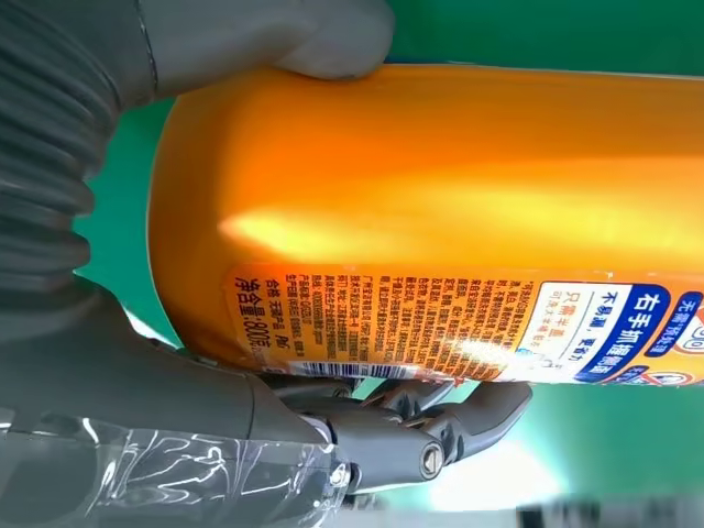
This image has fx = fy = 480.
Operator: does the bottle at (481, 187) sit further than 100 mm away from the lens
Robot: no
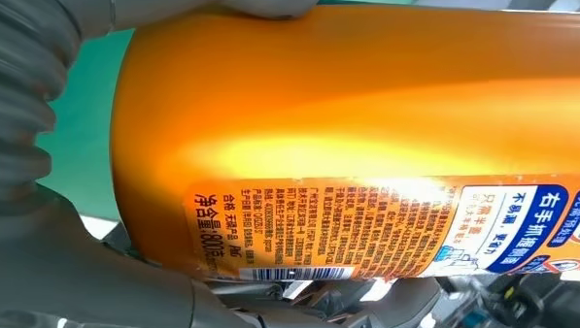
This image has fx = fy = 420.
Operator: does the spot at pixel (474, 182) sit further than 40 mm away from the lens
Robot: yes
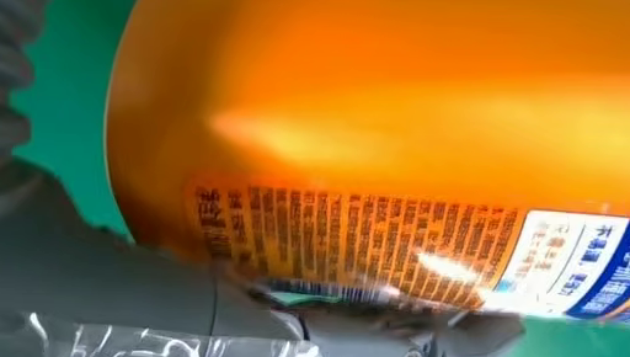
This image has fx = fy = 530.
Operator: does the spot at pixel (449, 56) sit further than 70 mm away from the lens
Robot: yes
